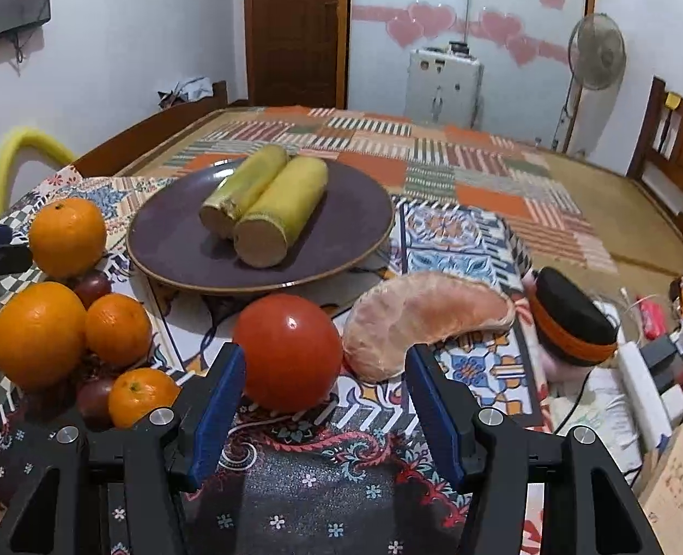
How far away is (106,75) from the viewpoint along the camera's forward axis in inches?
44.09

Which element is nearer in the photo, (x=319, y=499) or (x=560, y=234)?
(x=319, y=499)

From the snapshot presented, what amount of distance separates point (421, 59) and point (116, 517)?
1.822 meters

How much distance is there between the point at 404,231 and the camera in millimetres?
258

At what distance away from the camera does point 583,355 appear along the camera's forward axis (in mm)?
295

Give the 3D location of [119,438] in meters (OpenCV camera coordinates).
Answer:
(-0.052, 0.038, 0.060)

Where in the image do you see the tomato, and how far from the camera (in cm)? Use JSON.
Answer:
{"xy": [291, 353], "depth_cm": 12.1}

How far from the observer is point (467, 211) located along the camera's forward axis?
0.940ft

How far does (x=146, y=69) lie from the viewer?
4.557 ft

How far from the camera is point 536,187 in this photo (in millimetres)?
805

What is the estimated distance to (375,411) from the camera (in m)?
0.145

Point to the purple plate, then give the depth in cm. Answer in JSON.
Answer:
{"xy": [365, 229], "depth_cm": 22.2}

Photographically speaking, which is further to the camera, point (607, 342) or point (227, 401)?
point (607, 342)

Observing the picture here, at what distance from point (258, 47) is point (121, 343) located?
9.575ft

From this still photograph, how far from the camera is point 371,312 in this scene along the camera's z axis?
0.539 ft

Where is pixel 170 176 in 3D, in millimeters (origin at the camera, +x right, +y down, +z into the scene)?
(-433, -258, 755)

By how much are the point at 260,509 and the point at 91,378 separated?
113 mm

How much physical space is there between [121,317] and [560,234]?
0.783 meters
